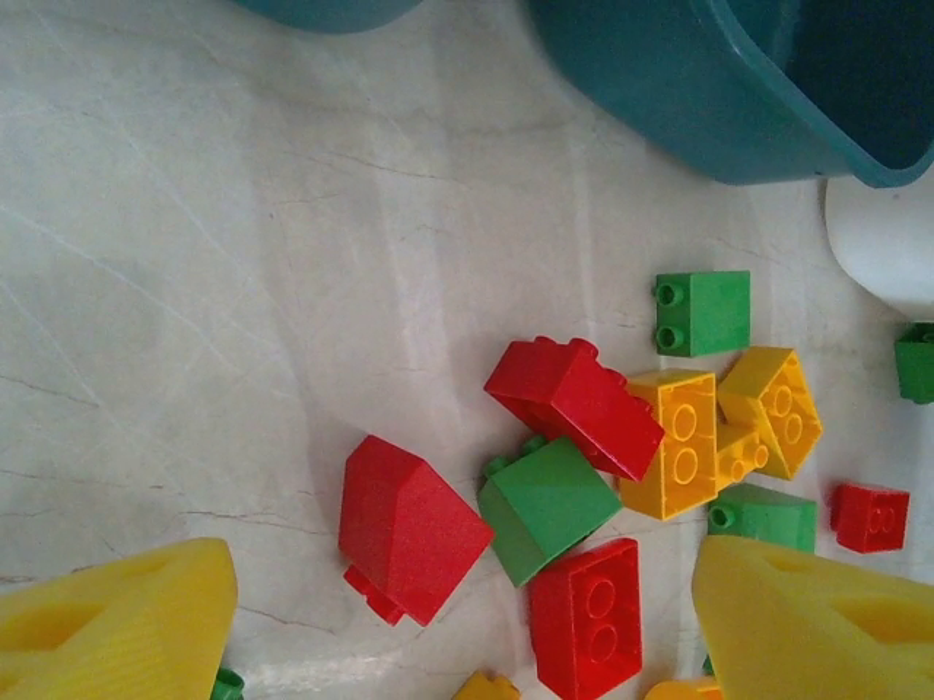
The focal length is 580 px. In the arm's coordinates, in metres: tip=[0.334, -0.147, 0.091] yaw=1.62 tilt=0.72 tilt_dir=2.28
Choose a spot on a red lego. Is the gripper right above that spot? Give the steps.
Red lego: pixel (413, 538)
Where the gripper would land: (307, 477)
Offset right in the image ~ 0.013 m
Offset up in the image ~ -0.011 m
Image right, in the arm's axes = (cos(yaw), sin(yaw)) = (cos(1.62), sin(1.62)) = (-0.049, 0.999)
Image up, in the arm's axes = (-sin(yaw), cos(yaw)) = (-0.999, -0.049)
Move = offset right * image right + offset up * image up = 0.013 * (-0.049, 0.999) + (-0.011) * (-0.999, -0.049) = (0.010, 0.014) m
Target = tip + move = (0.334, -0.147) + (0.010, 0.014) = (0.344, -0.133) m
Length of the move = sqrt(0.010**2 + 0.014**2) = 0.017 m
Lined up (within 0.02 m)? 0.017 < 0.02, so yes
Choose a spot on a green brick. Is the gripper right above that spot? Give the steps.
Green brick: pixel (702, 306)
Where the gripper would land: (307, 477)
Offset right in the image ~ 0.143 m
Offset up in the image ~ 0.046 m
Image right, in the arm's axes = (cos(yaw), sin(yaw)) = (cos(1.62), sin(1.62)) = (-0.049, 0.999)
Image up, in the arm's axes = (-sin(yaw), cos(yaw)) = (-0.999, -0.049)
Move = offset right * image right + offset up * image up = 0.143 * (-0.049, 0.999) + 0.046 * (-0.999, -0.049) = (-0.053, 0.141) m
Target = tip + move = (0.334, -0.147) + (-0.053, 0.141) = (0.281, -0.006) m
Length of the move = sqrt((-0.053)**2 + 0.141**2) = 0.151 m
Lined up (within 0.02 m)? 0.151 >= 0.02, so no
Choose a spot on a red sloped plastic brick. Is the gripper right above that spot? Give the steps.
Red sloped plastic brick: pixel (585, 620)
Where the gripper would land: (307, 477)
Offset right in the image ~ 0.082 m
Offset up in the image ~ -0.055 m
Image right, in the arm's axes = (cos(yaw), sin(yaw)) = (cos(1.62), sin(1.62)) = (-0.049, 0.999)
Image up, in the arm's axes = (-sin(yaw), cos(yaw)) = (-0.999, -0.049)
Move = offset right * image right + offset up * image up = 0.082 * (-0.049, 0.999) + (-0.055) * (-0.999, -0.049) = (0.051, 0.085) m
Target = tip + move = (0.334, -0.147) + (0.051, 0.085) = (0.385, -0.062) m
Length of the move = sqrt(0.051**2 + 0.085**2) = 0.099 m
Lined up (within 0.02 m)? 0.099 >= 0.02, so no
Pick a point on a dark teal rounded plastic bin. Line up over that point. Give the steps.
Dark teal rounded plastic bin: pixel (756, 91)
Where the gripper would land: (307, 477)
Offset right in the image ~ 0.096 m
Offset up in the image ~ 0.099 m
Image right, in the arm's axes = (cos(yaw), sin(yaw)) = (cos(1.62), sin(1.62)) = (-0.049, 0.999)
Image up, in the arm's axes = (-sin(yaw), cos(yaw)) = (-0.999, -0.049)
Move = offset right * image right + offset up * image up = 0.096 * (-0.049, 0.999) + 0.099 * (-0.999, -0.049) = (-0.104, 0.091) m
Target = tip + move = (0.334, -0.147) + (-0.104, 0.091) = (0.230, -0.056) m
Length of the move = sqrt((-0.104)**2 + 0.091**2) = 0.138 m
Lined up to begin with (within 0.02 m)? 0.138 >= 0.02, so no
